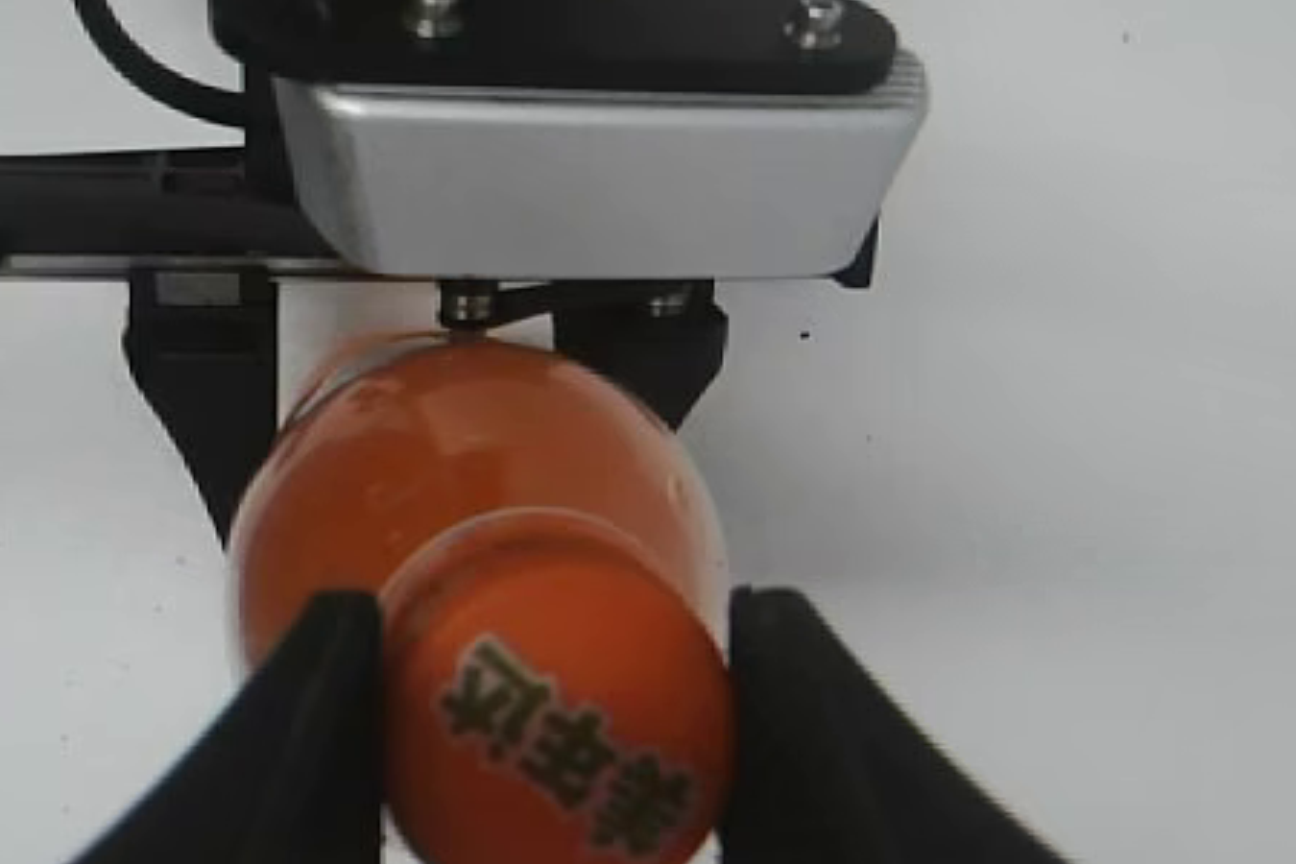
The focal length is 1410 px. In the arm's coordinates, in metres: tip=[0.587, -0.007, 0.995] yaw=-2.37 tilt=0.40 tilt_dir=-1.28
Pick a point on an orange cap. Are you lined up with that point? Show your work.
Orange cap: pixel (554, 756)
Going straight down, the gripper lands at: (560, 704)
Offset right in the picture ≈ -0.004 m
Offset up in the picture ≈ -0.001 m
Picture right, in the arm's axes = (cos(yaw), sin(yaw)) = (cos(-2.37), sin(-2.37)) = (-0.717, -0.697)
Picture up, in the arm's axes = (-sin(yaw), cos(yaw)) = (0.697, -0.717)
Move = offset right × picture right + offset up × picture up = -0.004 × (-0.717, -0.697) + (-0.001) × (0.697, -0.717) = (0.002, 0.004) m
Target = tip + move = (0.587, -0.007) + (0.002, 0.004) = (0.589, -0.003) m
Distance to move = √(0.002² + 0.004²) = 0.004 m
Lined up (within 0.02 m)? 0.004 < 0.02, so yes
